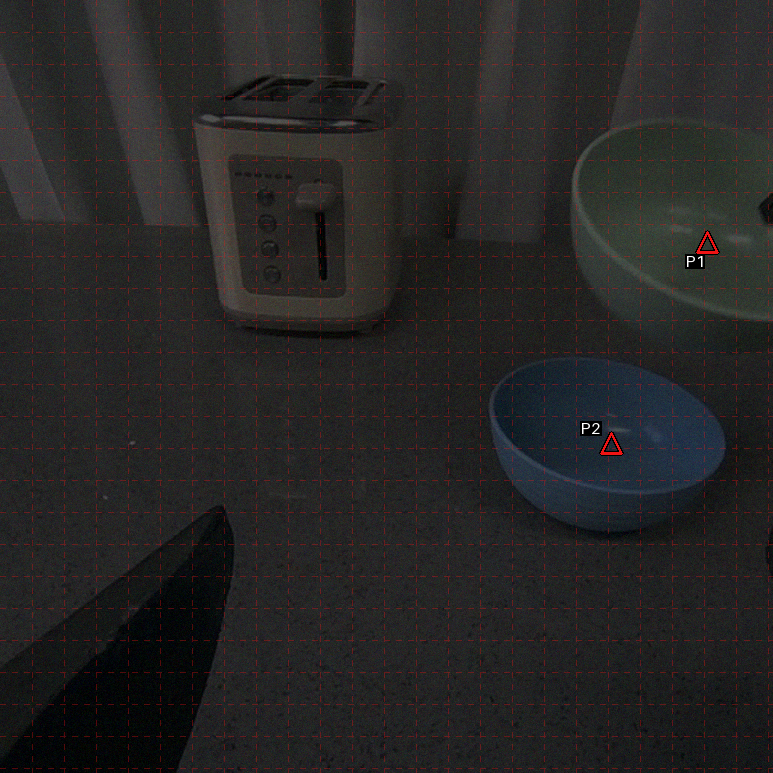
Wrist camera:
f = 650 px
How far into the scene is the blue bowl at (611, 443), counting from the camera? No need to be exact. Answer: 415 millimeters
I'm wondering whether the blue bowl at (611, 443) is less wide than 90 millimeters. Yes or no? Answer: no
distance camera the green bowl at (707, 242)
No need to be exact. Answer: 375 millimeters
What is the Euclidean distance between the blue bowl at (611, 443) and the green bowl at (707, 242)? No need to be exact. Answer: 135 millimeters
